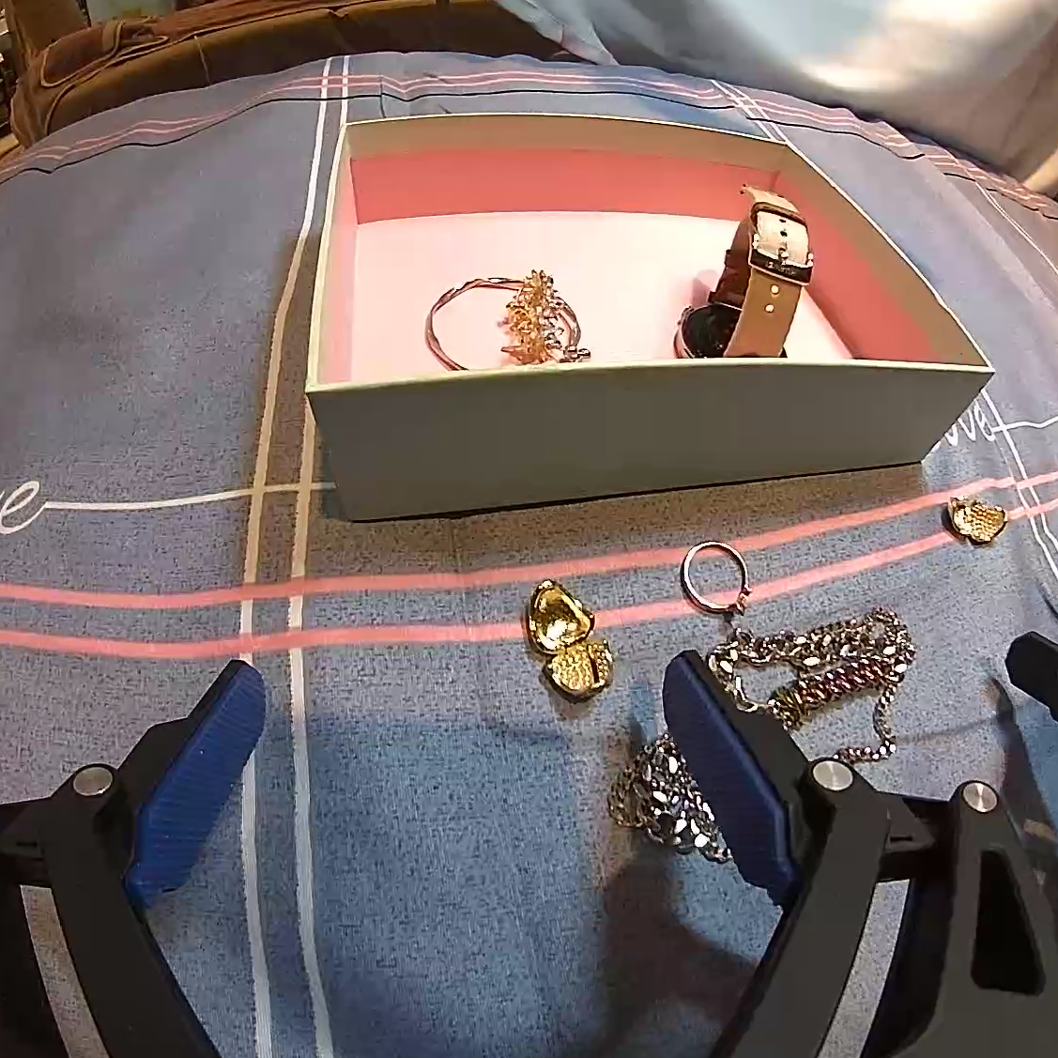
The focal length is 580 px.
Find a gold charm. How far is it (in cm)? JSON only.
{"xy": [558, 620], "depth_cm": 13.3}
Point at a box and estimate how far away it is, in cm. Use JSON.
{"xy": [631, 213], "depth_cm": 22.9}
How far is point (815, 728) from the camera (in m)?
0.120
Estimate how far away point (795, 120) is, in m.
0.323
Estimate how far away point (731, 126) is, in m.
0.297
